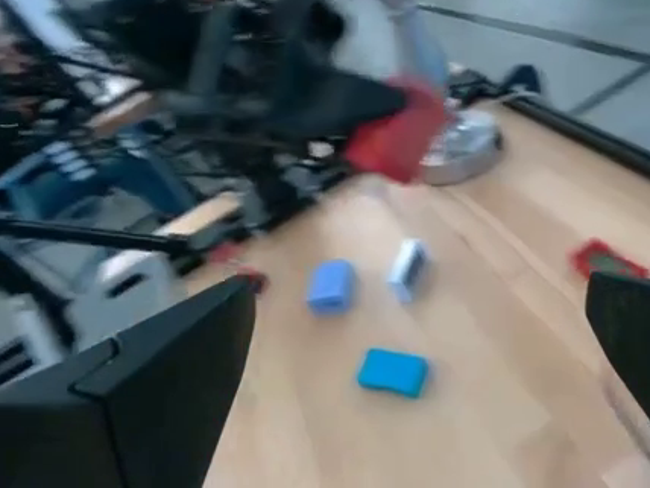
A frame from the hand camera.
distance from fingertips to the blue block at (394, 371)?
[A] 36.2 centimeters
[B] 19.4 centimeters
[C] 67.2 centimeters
[A] 36.2 centimeters

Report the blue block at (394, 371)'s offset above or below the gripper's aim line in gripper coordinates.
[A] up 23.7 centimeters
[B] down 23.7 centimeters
[B] down 23.7 centimeters

